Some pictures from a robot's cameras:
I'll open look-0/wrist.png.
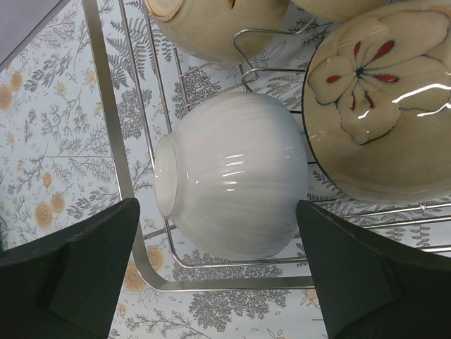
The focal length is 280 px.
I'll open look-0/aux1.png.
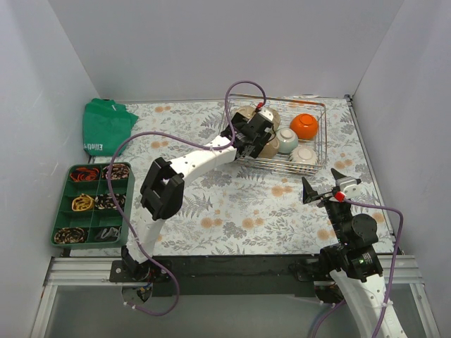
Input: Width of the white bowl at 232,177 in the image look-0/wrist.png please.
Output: Looks like 10 centimetres.
